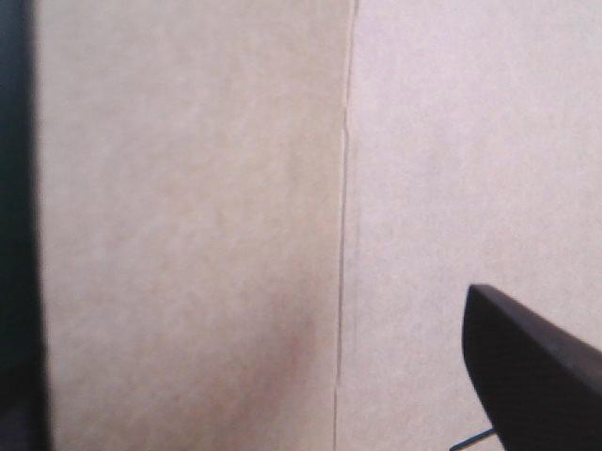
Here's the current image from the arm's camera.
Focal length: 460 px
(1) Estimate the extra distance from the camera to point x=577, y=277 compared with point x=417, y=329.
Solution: 1.7 inches
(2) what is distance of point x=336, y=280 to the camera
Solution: 6.4 inches
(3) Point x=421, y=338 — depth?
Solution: 7.4 inches
